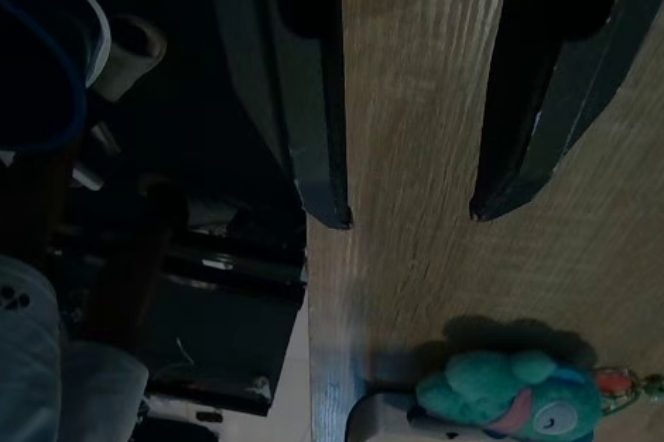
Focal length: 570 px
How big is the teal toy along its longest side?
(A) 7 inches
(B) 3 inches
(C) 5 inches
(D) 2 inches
(B)
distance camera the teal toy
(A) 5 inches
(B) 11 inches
(B)
